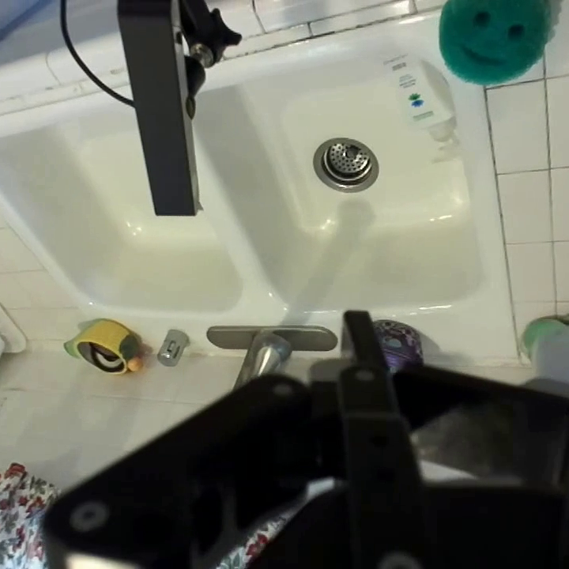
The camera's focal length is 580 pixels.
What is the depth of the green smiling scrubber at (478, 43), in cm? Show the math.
True size ≈ 9.5 cm
Edge pixels: (438, 43), (546, 43)
Size in pixels = 546 − 438 = 108 px
Distance = focal length × true size / size in pixels = 580 × 9.5 / 108 = 51.0 cm
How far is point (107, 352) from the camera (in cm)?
121.2
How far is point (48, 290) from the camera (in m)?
1.212
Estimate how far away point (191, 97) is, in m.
0.425
